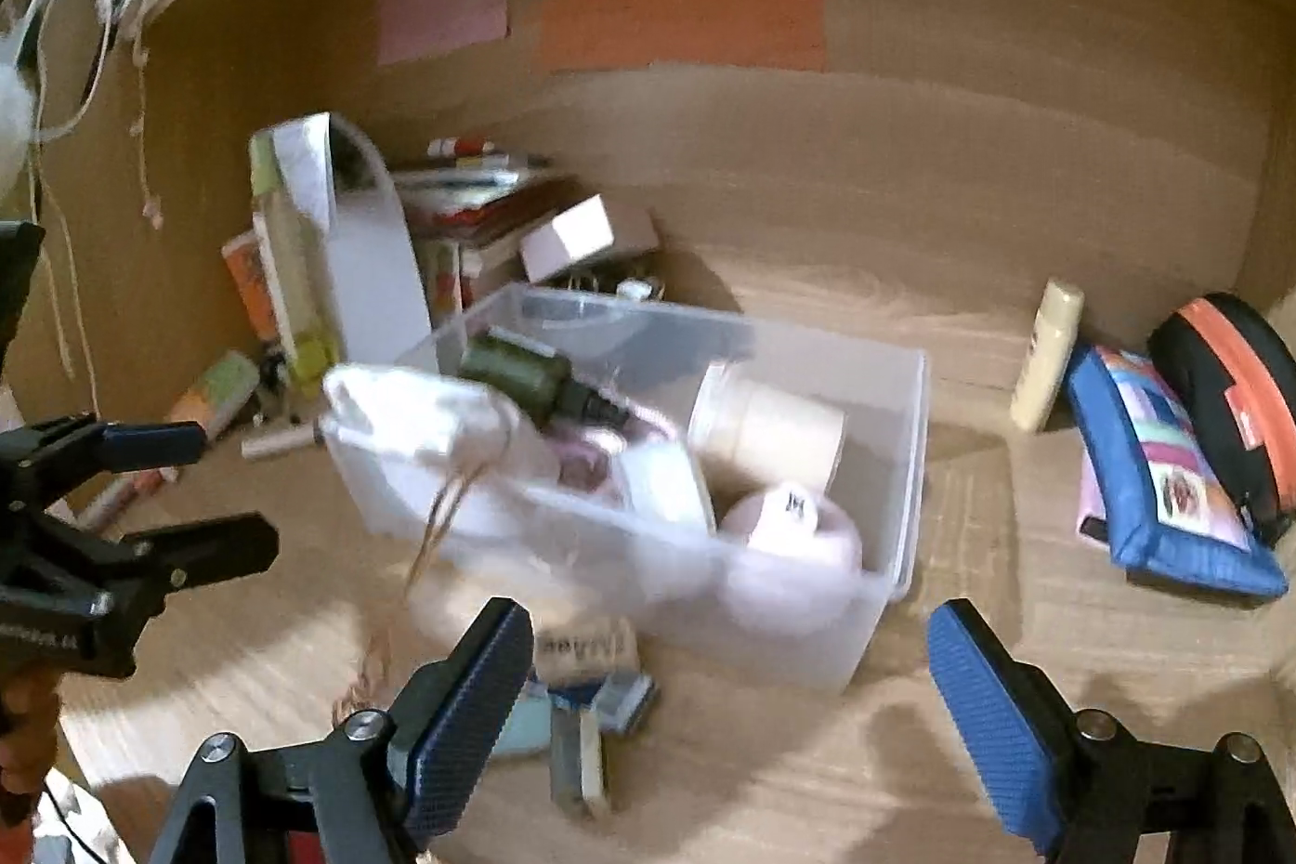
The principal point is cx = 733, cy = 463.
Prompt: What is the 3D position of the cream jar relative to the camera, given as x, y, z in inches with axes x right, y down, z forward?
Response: (0.7, -0.6, 10.0)

